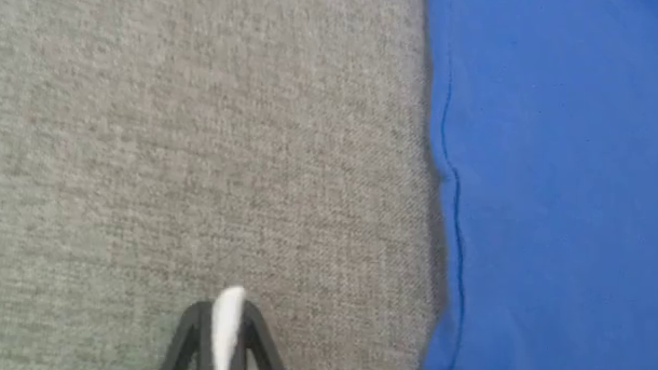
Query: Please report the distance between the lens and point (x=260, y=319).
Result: approx. 0.090 m
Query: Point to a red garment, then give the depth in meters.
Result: not in frame
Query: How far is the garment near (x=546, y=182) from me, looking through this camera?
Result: approx. 0.168 m
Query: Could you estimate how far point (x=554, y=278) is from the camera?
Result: approx. 0.154 m
